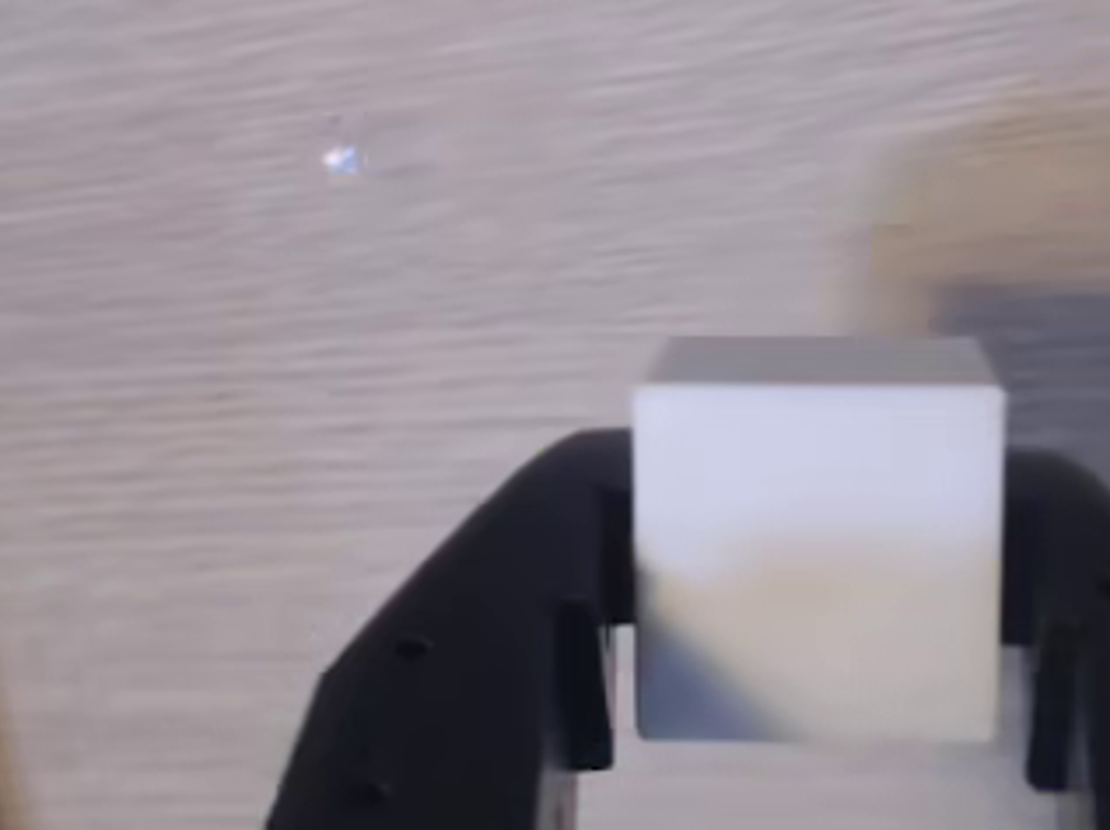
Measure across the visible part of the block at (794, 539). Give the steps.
True size: about 2.8 cm
Opposite edges: (635, 539), (999, 539)
Size in pixels = 999 - 635 = 364 px
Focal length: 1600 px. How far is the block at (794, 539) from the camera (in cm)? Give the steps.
Depth = focal length * true size / size in pixels = 1600 * 2.8 / 364 = 12.3 cm
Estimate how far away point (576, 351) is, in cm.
20.6
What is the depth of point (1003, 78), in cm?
19.1
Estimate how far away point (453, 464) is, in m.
0.212
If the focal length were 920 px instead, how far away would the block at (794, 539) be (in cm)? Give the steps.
Depth = focal length * true size / size in pixels = 920 * 2.8 / 364 = 7.1 cm
